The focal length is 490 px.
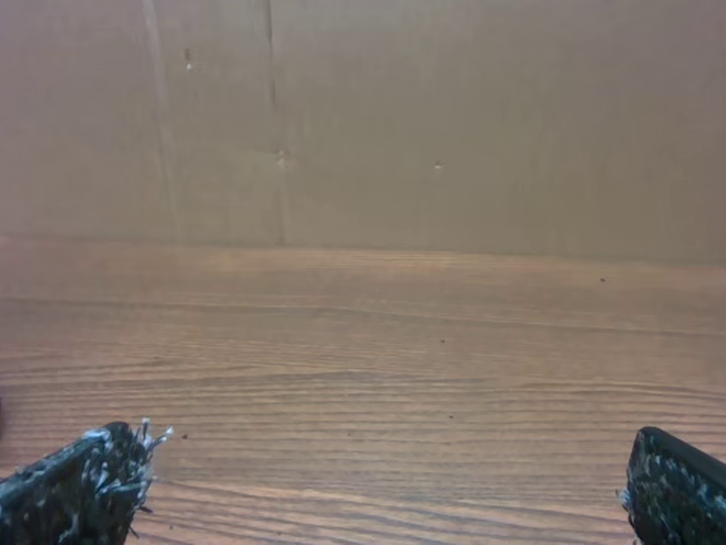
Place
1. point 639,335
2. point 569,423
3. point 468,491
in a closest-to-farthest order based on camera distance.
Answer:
point 468,491 < point 569,423 < point 639,335

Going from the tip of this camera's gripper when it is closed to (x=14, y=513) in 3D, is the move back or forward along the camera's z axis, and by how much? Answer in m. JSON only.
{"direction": "back", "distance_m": 0.030}

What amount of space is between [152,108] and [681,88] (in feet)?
1.975

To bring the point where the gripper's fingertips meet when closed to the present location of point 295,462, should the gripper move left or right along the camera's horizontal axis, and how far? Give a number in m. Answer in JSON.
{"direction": "left", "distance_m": 0.049}

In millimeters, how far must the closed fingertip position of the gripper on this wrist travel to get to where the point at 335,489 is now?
232

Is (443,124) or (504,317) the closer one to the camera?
(504,317)

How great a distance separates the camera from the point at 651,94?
1.691 feet

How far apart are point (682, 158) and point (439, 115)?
28.4 cm

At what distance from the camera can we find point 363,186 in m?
0.603

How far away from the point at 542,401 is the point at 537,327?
0.352 feet

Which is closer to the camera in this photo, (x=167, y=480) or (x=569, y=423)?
(x=167, y=480)

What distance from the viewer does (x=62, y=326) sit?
482mm

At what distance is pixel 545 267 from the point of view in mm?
571

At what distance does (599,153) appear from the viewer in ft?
1.803

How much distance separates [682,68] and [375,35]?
331 millimetres

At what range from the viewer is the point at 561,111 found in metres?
0.536

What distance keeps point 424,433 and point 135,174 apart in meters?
0.500

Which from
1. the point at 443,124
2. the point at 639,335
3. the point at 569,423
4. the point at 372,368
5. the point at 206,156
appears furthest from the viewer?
the point at 206,156

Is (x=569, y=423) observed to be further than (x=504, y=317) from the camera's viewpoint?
No

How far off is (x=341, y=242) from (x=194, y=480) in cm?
37.3

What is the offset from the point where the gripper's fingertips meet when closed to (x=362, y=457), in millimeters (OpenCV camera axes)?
(-6, 88, 231)

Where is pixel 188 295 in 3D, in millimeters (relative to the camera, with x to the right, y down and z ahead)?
(-183, 25, 531)

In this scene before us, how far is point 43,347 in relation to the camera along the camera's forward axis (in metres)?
0.451

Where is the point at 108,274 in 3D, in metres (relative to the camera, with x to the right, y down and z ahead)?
(-0.291, 0.003, 0.581)

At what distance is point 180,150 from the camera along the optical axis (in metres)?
0.613

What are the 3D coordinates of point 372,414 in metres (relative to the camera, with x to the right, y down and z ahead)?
(0.008, 0.104, 0.362)

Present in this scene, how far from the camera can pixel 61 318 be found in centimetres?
49.6
